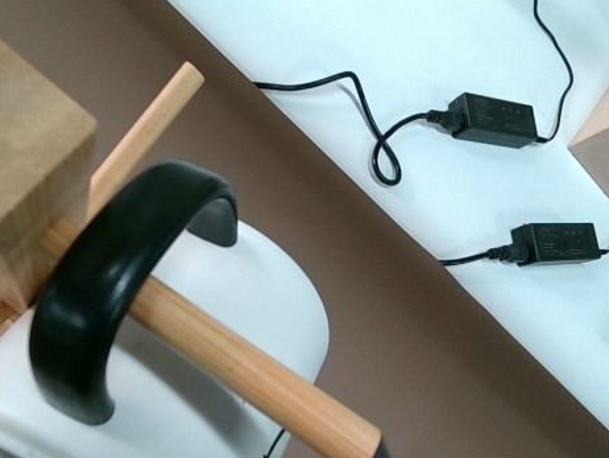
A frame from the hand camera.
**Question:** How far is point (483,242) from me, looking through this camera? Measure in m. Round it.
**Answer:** 0.57

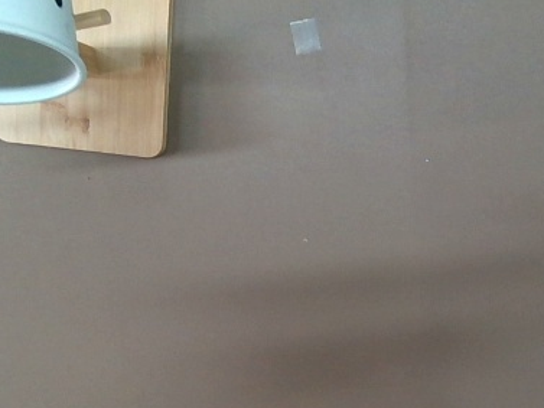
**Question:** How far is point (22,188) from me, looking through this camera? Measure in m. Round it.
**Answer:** 0.59

